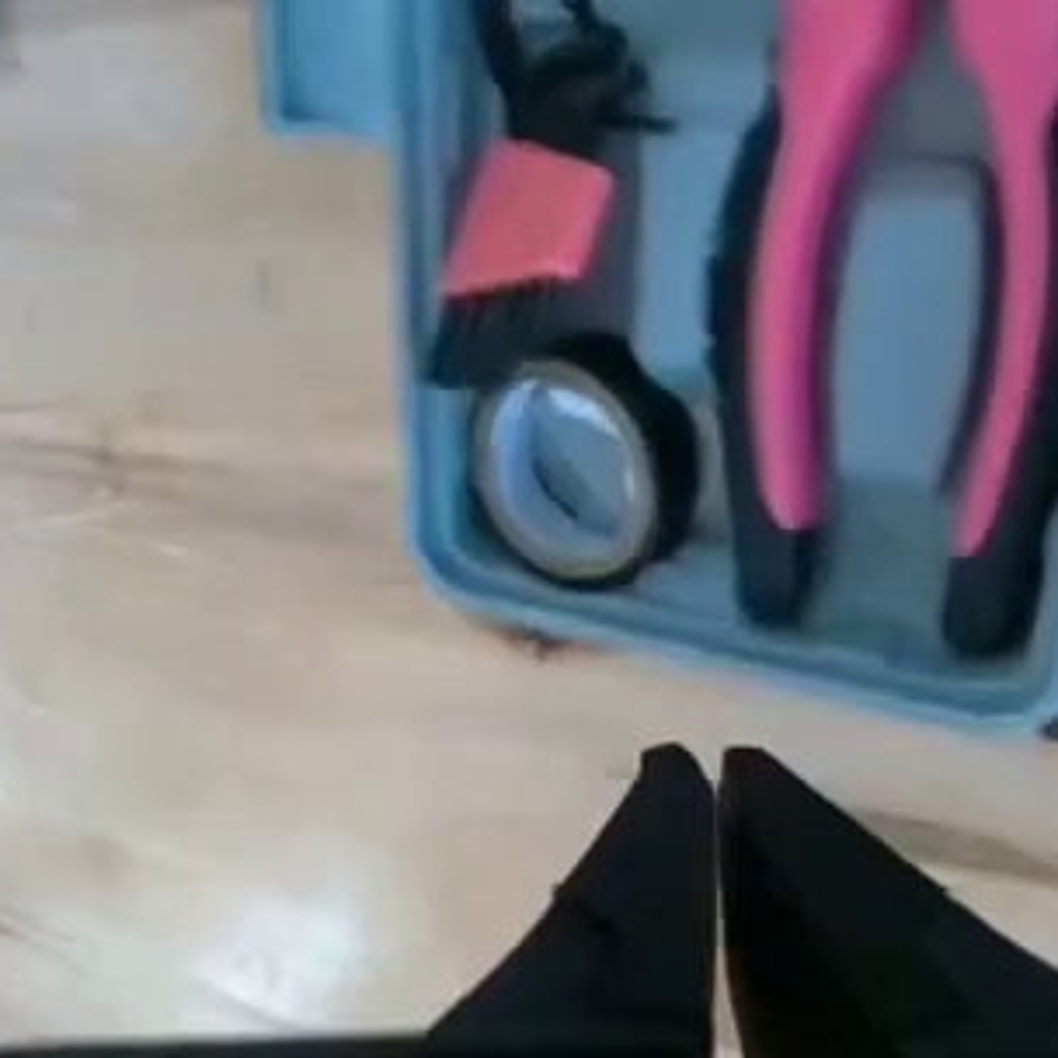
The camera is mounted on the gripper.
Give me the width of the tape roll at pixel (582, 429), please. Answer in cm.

About 4.2 cm.

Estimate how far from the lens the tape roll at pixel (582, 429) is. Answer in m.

About 0.203 m.

